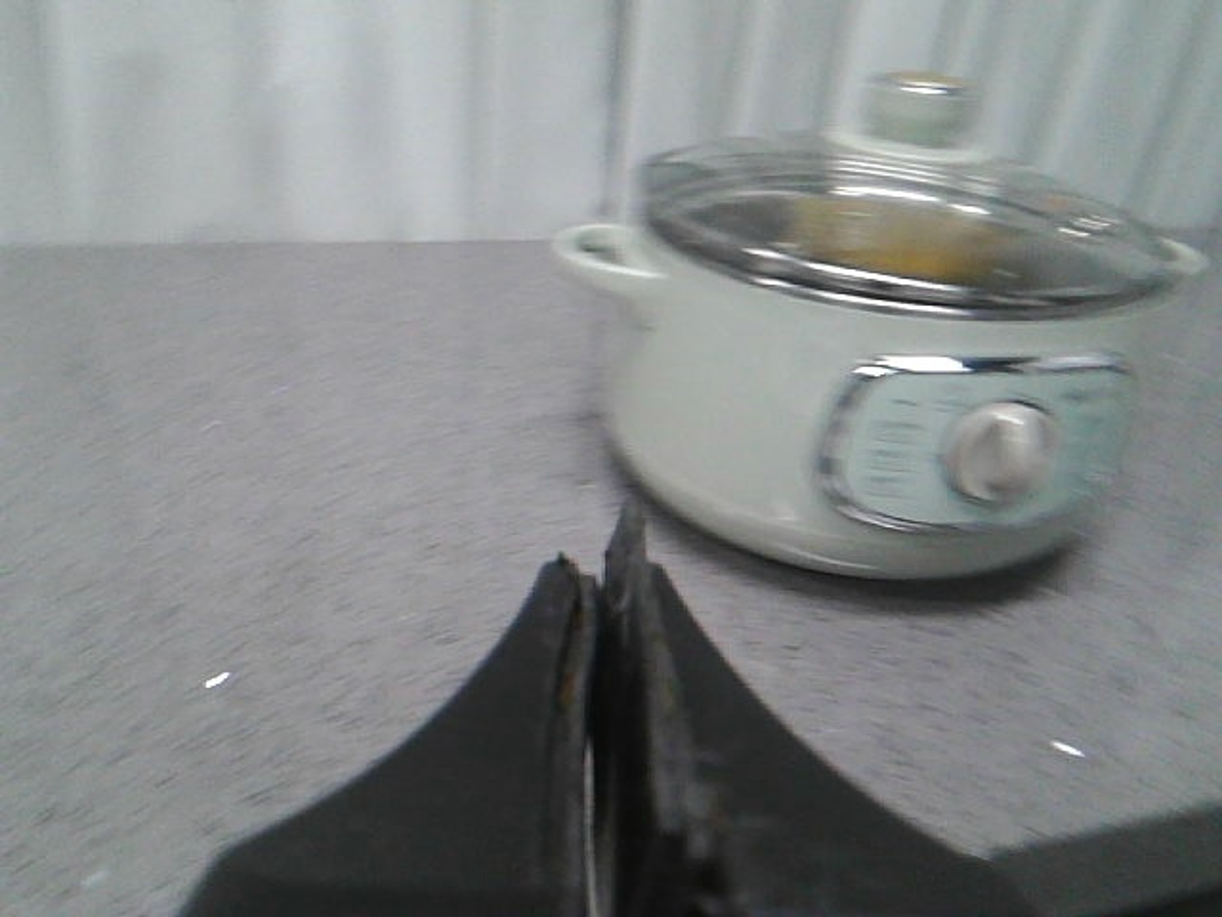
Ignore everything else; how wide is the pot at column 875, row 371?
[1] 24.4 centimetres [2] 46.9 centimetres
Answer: 1
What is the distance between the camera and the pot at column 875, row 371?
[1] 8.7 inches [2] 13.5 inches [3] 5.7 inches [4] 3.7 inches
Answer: 2
